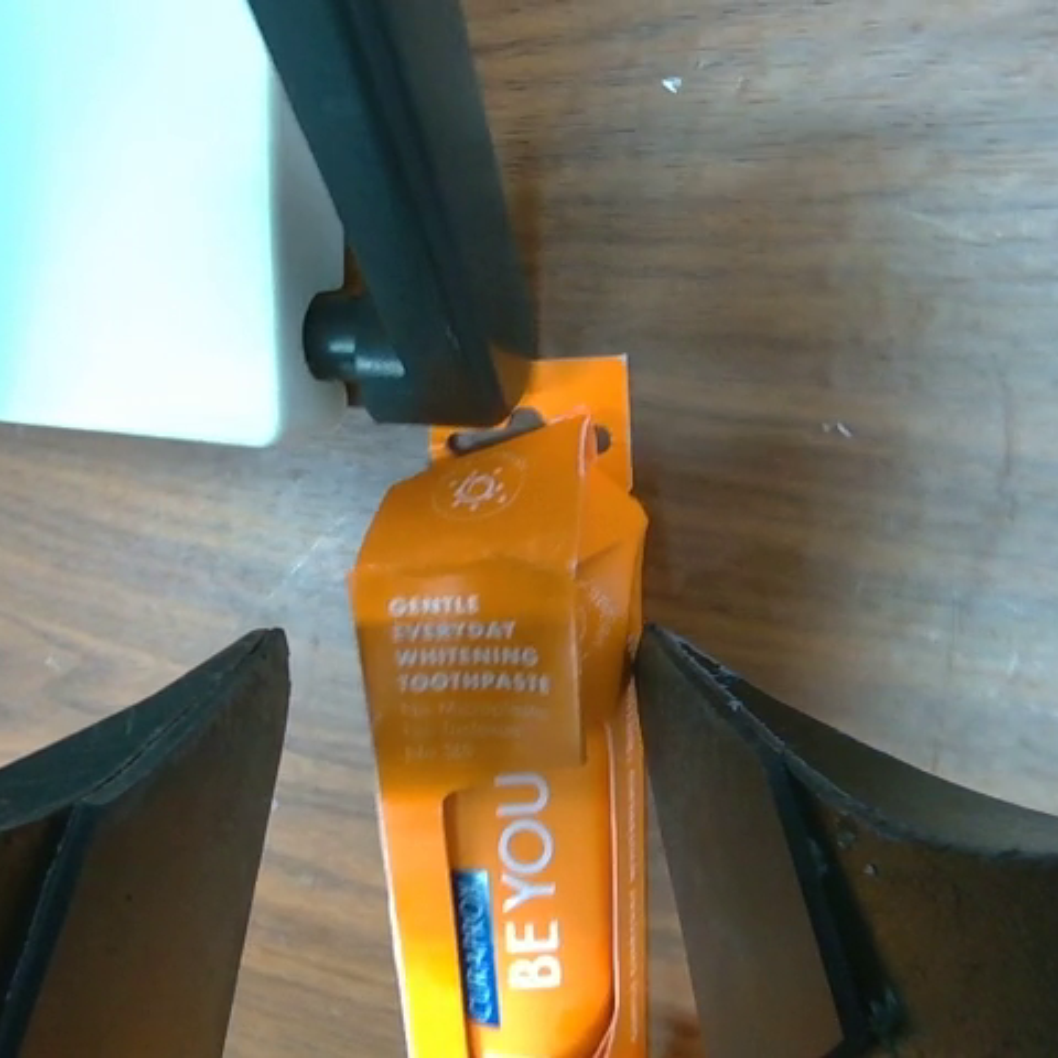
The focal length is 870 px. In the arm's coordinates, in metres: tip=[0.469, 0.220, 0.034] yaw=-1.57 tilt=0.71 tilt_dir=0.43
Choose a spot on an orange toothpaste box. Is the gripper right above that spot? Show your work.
Orange toothpaste box: at (497, 578)
Where the gripper would land: (458, 646)
Gap right in the picture ≈ 0.014 m
Gap up in the picture ≈ 0.019 m
Picture right, in the arm's axes = (cos(yaw), sin(yaw)) = (cos(-1.57), sin(-1.57)) = (0.001, -1.000)
Picture up, in the arm's axes = (-sin(yaw), cos(yaw)) = (1.000, 0.001)
Move = gap right × picture right + gap up × picture up = 0.014 × (0.001, -1.000) + 0.019 × (1.000, 0.001) = (0.019, -0.014) m
Goal = tip + move = (0.469, 0.220) + (0.019, -0.014) = (0.488, 0.206) m
Length of the move = √(0.019² + (-0.014)²) = 0.024 m
Lined up (within 0.02 m)? 0.024 ≥ 0.02, so no
